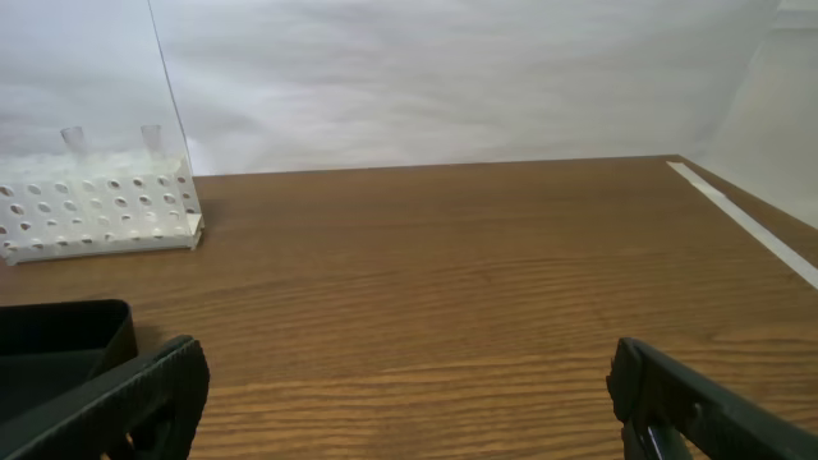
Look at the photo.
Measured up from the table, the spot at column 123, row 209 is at 5.2 cm.
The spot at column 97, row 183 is 8.1 cm above the table.
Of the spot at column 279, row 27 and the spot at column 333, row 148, the spot at column 279, row 27 is higher.
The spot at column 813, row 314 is 0.0 cm above the table.
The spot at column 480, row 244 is 0.0 cm above the table.
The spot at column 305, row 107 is 9.5 cm above the table.
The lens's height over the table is 25.4 cm.
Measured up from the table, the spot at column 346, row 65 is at 14.9 cm.
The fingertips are 17.5 cm off the table.
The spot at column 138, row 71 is 14.5 cm above the table.
